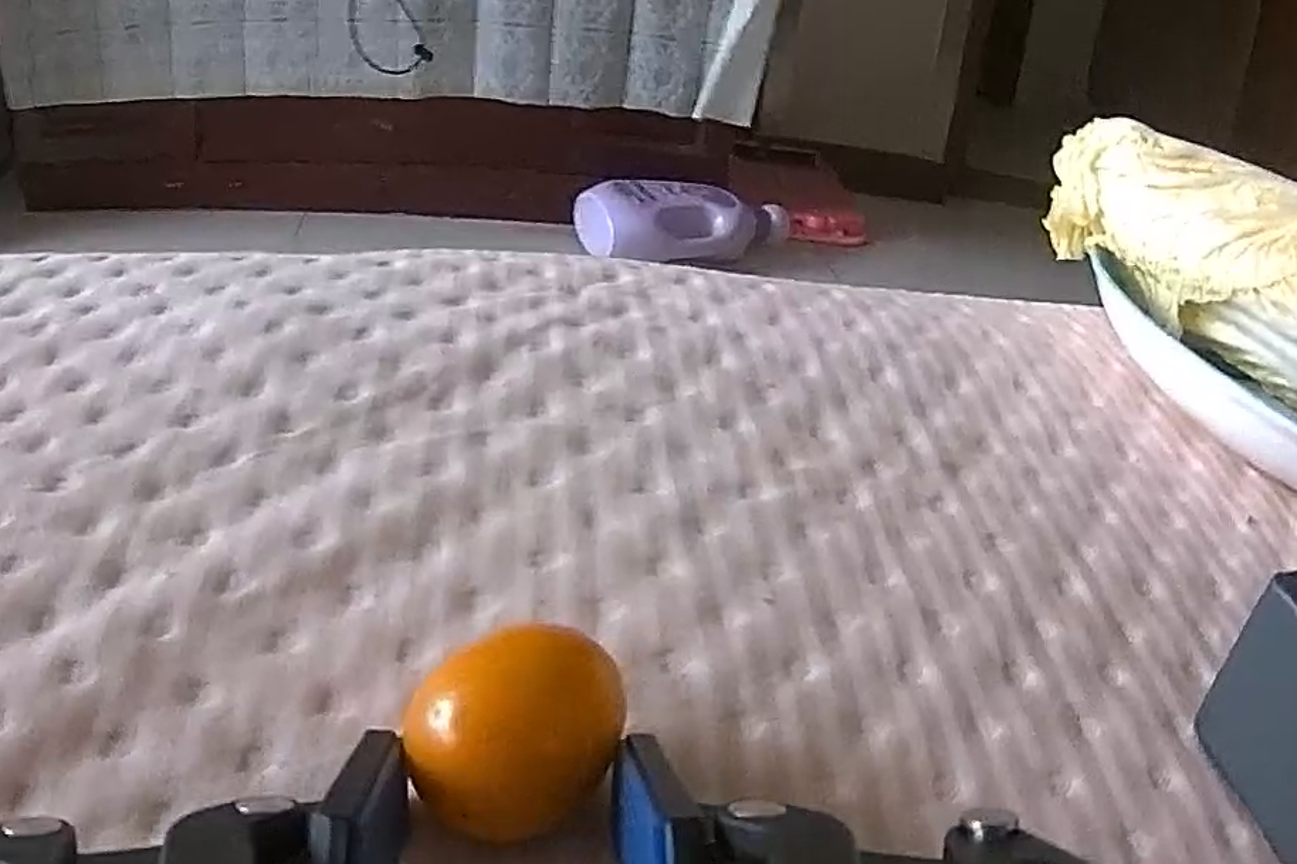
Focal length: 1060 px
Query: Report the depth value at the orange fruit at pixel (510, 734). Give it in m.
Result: about 0.146 metres
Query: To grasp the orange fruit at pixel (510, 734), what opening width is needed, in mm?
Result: about 35 millimetres
